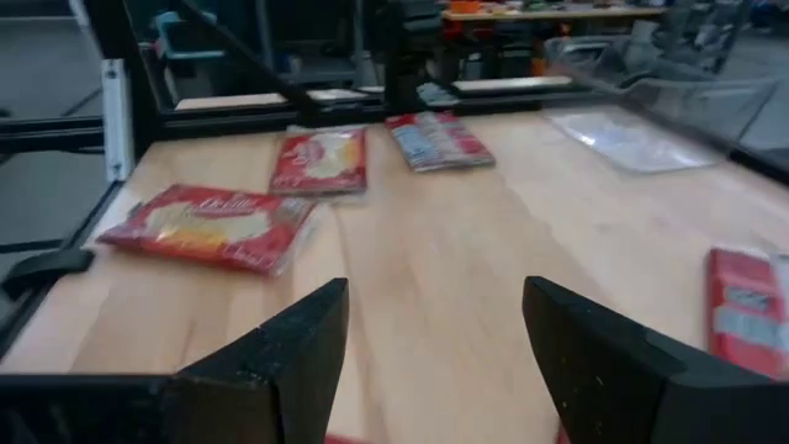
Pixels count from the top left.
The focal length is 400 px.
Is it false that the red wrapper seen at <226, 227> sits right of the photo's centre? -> Yes
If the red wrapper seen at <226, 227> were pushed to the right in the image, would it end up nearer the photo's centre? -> Yes
